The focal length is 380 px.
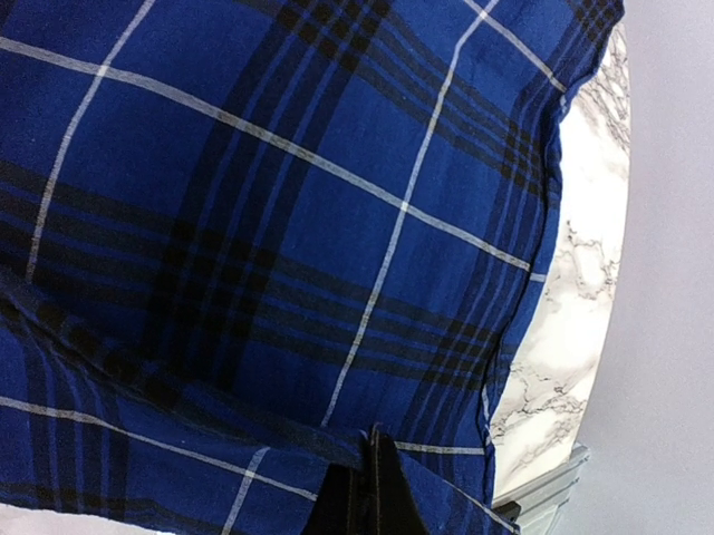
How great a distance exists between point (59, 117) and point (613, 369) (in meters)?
0.41

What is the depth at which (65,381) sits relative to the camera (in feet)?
0.32

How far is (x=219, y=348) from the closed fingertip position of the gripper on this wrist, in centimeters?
6.2

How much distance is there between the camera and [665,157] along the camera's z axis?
246mm

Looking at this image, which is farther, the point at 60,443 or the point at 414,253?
the point at 414,253

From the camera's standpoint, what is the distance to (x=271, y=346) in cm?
13.6

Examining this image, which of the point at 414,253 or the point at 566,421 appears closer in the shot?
the point at 414,253

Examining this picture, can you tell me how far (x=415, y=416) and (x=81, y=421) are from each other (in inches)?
5.63

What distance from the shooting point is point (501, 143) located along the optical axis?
17.2 centimetres

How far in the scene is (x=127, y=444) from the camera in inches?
4.32

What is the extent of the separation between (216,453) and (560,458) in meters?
0.30

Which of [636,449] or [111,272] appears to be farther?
[636,449]

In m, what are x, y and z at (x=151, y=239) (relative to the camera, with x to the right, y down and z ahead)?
(-0.063, -0.008, 0.112)

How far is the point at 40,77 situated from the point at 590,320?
13.38 inches

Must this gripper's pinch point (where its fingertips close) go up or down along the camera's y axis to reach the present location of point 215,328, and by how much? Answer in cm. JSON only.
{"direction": "up", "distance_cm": 3.0}

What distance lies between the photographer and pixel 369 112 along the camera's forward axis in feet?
0.46

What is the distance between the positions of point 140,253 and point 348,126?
0.282 feet

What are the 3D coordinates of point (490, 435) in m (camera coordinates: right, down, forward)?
(0.083, 0.100, 0.200)

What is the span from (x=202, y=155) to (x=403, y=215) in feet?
0.27

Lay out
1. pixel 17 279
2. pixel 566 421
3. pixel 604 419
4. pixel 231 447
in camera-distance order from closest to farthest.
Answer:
1. pixel 17 279
2. pixel 231 447
3. pixel 566 421
4. pixel 604 419

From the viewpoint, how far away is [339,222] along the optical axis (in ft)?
0.47

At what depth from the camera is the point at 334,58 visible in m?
0.13

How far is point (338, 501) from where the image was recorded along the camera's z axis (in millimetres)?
66

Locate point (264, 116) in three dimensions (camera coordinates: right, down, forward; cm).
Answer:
(-2.8, -5.0, 12.1)

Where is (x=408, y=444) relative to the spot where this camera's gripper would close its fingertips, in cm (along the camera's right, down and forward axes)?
(2.9, 3.6, 8.0)

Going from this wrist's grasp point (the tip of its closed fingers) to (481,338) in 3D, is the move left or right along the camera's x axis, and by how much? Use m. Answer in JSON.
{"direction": "right", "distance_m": 0.065}

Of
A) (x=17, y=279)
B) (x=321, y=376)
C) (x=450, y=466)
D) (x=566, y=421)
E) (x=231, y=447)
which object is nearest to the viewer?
(x=17, y=279)
